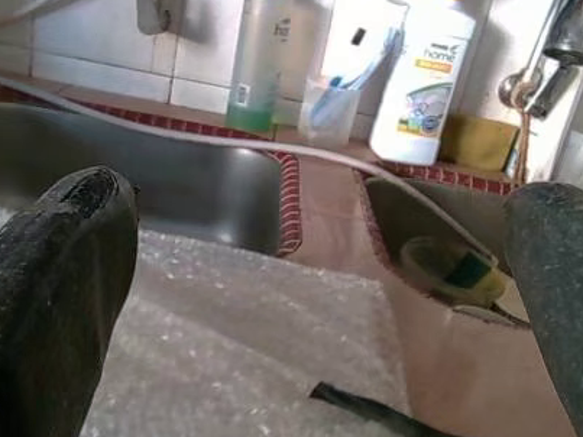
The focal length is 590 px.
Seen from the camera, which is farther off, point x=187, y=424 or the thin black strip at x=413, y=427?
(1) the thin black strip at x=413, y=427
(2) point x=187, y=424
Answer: (1) the thin black strip at x=413, y=427
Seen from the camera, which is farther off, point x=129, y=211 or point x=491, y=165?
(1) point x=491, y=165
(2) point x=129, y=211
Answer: (1) point x=491, y=165
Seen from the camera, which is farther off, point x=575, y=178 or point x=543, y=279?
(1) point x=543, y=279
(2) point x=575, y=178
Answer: (2) point x=575, y=178
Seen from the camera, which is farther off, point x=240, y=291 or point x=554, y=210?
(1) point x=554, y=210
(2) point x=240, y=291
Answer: (2) point x=240, y=291
